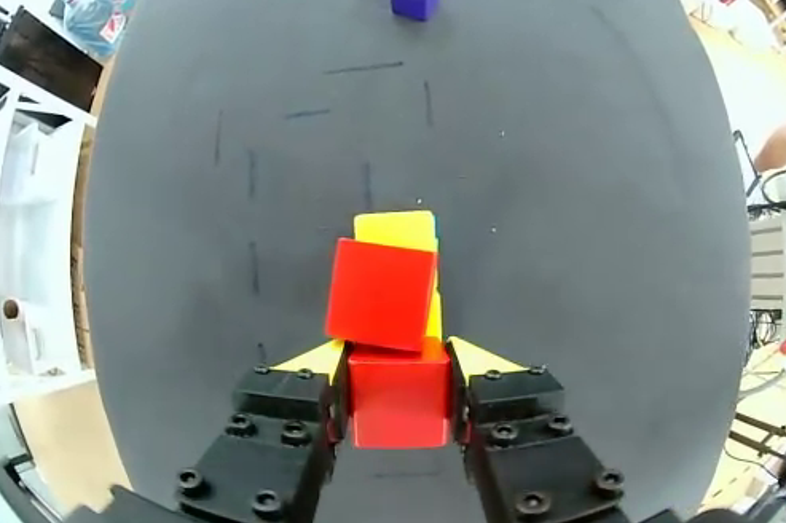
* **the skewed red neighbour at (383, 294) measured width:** 2.9 cm
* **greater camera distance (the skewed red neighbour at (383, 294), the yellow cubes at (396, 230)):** the yellow cubes
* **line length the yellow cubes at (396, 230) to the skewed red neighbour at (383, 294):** 3.9 cm
